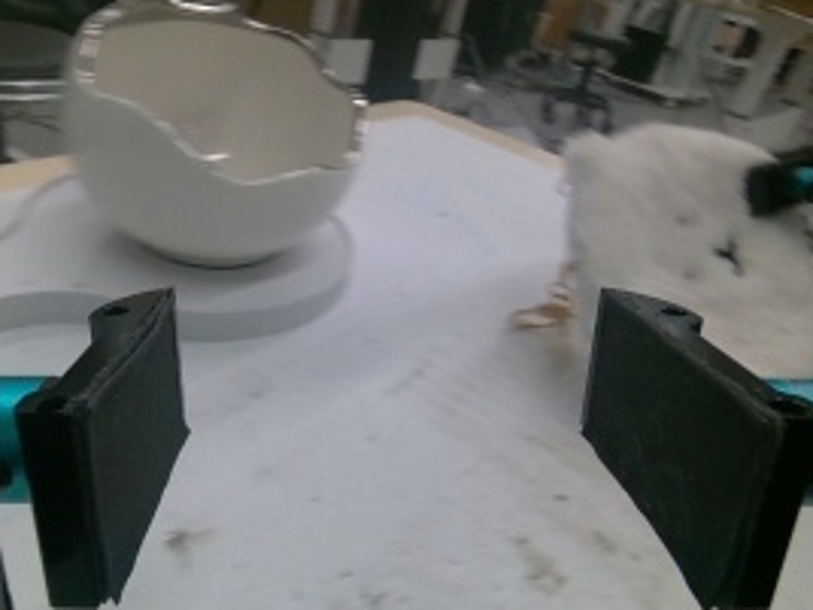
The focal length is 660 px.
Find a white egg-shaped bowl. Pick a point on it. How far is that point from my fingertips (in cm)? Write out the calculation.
Where the fingertips would meet: at (384, 371), depth ≈ 11.4 cm
White egg-shaped bowl: at (213, 122), depth ≈ 36.0 cm
Ahead = object depth − fingertip depth = 36.0 − 11.4 = 24.6 cm
Right of the fingertips ≈ -7.2 cm
Down from the fingertips ≈ -12.0 cm
Straight-line distance = √(ahead² + right² + down²) = √(24.6² + (-7.2)² + (-12.0)²) = 28.3 cm
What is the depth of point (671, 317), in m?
0.09
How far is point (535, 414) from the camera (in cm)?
28.5
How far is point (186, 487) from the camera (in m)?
0.22
